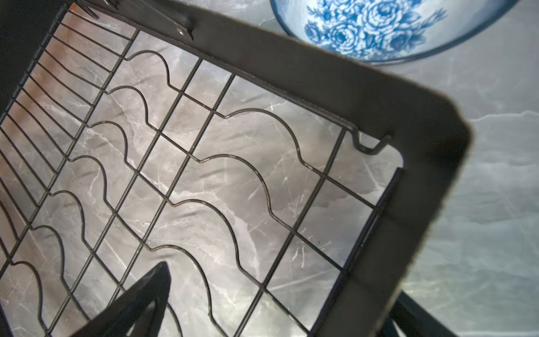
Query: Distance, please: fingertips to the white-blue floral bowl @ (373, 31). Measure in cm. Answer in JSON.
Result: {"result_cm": 16.9}
